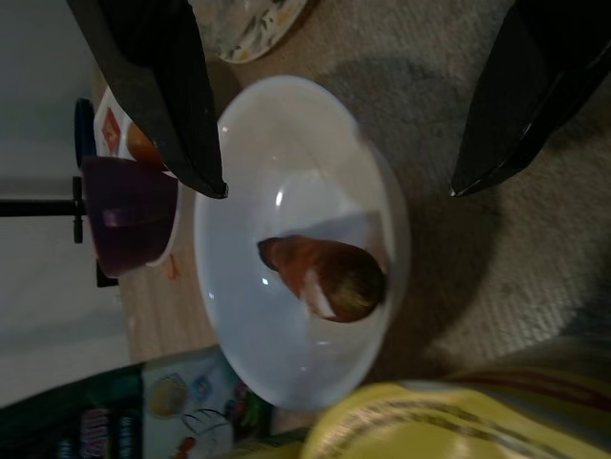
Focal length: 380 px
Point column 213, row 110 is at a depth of 9.8 cm.
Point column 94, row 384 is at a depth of 20.6 cm.
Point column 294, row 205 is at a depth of 23.7 cm.
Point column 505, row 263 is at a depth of 15.1 cm.
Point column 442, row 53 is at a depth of 16.7 cm.
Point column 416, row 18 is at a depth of 17.7 cm.
